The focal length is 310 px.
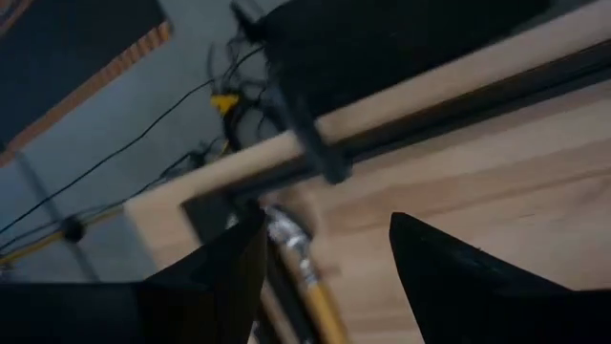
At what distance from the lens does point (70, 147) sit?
4.447 ft

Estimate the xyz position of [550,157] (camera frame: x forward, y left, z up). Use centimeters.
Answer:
(21.2, -16.8, 1.2)

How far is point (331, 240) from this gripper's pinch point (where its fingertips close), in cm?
19.0

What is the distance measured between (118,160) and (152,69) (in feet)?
1.420

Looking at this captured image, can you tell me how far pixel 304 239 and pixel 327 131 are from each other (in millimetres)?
105

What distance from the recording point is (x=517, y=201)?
0.228 m

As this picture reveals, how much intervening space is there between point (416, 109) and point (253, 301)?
191 millimetres

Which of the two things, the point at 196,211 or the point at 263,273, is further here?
the point at 196,211

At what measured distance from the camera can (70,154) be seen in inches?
53.92

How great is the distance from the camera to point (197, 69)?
1.014 meters

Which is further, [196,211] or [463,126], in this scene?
[196,211]

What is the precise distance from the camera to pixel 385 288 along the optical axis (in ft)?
0.953

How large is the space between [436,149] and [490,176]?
0.043 metres

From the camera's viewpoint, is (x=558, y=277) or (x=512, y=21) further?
(x=558, y=277)

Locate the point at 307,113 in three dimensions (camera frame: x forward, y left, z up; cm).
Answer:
(20.8, 0.0, 4.1)

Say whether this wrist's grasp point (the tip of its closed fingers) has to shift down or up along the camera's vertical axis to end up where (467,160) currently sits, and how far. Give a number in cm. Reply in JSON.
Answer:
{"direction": "up", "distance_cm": 3.0}

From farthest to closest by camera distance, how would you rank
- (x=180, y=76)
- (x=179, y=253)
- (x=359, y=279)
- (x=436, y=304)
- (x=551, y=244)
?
(x=180, y=76)
(x=179, y=253)
(x=359, y=279)
(x=551, y=244)
(x=436, y=304)

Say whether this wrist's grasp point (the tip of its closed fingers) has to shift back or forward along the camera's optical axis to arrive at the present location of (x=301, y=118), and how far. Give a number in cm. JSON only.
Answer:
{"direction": "forward", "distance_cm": 9.4}

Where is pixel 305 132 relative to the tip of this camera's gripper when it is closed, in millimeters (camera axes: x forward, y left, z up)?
(96, 11, 47)

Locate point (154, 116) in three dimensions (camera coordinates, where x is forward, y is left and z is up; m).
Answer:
(1.139, 0.568, 0.217)

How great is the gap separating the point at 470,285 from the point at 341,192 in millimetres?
210

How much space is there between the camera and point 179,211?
0.353 m

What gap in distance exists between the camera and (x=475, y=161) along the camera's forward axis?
9.03 inches

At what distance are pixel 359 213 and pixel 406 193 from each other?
4.5cm

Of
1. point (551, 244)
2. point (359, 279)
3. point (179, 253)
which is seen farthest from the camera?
point (179, 253)

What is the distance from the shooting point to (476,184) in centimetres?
23.4

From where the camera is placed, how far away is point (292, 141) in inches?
10.65
